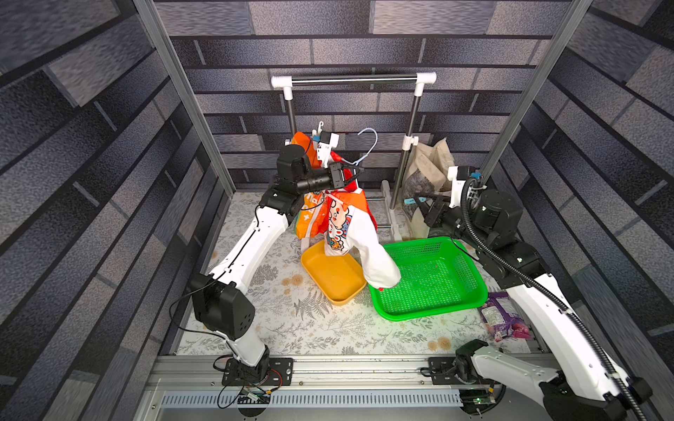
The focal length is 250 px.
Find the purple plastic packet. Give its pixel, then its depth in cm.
(495, 315), 81.8 cm
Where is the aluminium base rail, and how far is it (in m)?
(400, 387), 0.747 m
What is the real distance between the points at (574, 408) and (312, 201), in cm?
68.6
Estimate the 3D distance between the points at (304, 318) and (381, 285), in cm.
28.7
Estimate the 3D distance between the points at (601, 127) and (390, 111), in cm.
60.3
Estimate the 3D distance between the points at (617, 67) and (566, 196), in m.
0.337
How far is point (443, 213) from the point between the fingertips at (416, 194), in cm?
10.4
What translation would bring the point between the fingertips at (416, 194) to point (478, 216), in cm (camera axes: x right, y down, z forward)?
6.7, 5.2, -16.6
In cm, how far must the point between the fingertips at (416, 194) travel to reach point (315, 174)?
25.7
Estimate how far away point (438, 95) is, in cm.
92.9
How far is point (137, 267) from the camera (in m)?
0.695
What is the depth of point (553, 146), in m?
0.806
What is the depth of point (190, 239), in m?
0.940
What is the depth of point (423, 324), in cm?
84.3
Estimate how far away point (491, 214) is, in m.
0.453
